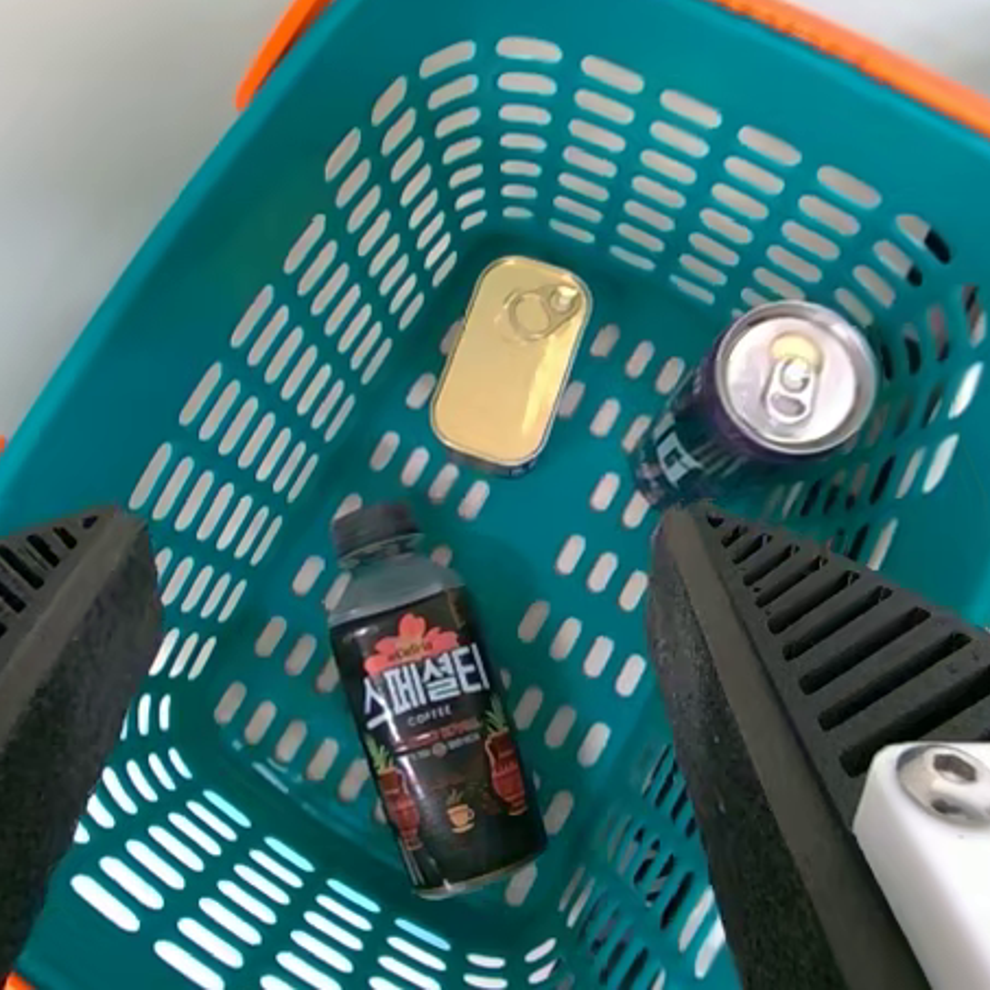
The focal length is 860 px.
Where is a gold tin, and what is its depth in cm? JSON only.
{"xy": [508, 363], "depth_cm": 40.5}
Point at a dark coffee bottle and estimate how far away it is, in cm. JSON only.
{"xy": [431, 706], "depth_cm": 35.0}
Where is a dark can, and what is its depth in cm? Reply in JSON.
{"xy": [781, 390], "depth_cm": 29.2}
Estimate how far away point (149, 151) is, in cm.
36.7
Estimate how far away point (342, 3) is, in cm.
27.6
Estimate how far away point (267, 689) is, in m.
0.420
